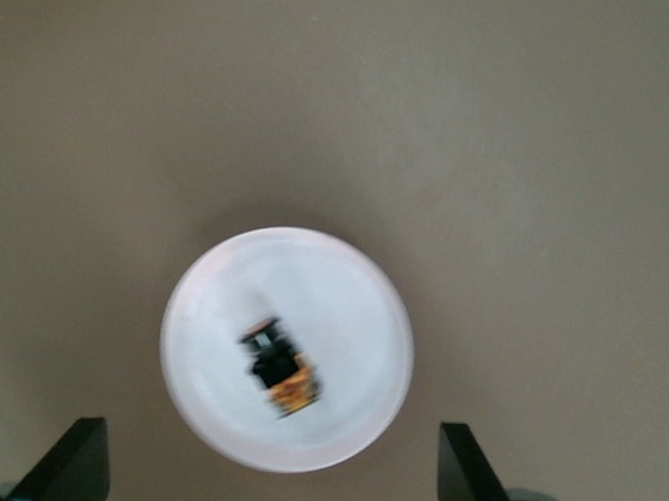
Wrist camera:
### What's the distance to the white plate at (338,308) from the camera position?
Approx. 42cm

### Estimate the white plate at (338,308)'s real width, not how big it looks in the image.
Approx. 19cm

